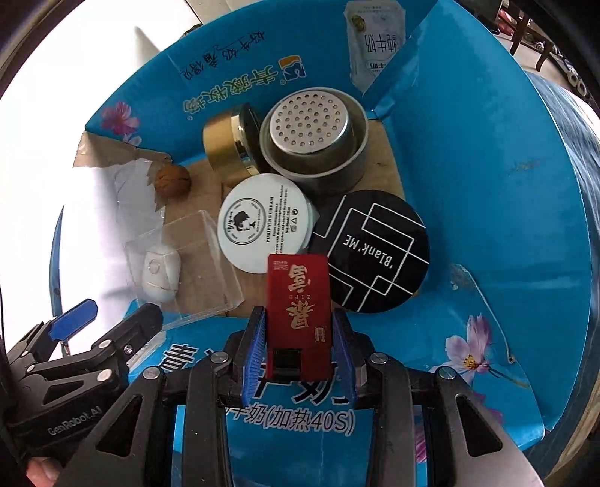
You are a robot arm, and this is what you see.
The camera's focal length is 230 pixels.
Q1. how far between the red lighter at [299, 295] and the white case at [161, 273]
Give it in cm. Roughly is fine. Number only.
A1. 14

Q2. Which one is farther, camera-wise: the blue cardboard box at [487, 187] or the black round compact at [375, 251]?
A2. black round compact

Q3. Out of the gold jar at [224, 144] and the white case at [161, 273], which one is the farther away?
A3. white case

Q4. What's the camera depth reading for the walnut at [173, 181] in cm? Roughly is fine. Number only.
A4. 19

